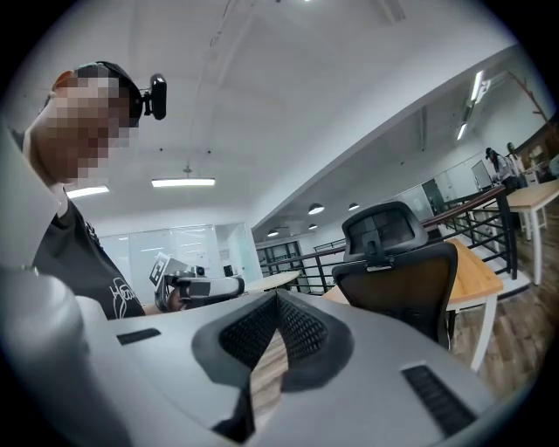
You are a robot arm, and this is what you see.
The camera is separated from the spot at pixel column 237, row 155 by 289.7cm.
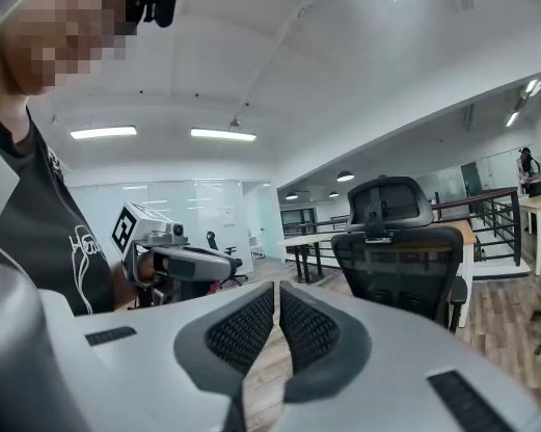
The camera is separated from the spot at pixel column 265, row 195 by 467.6cm.
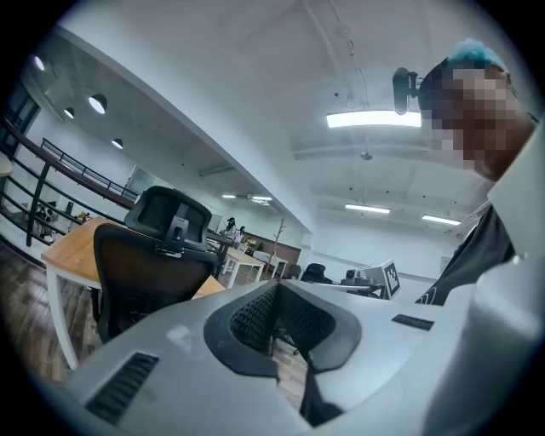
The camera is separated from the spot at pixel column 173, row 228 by 37.8cm.
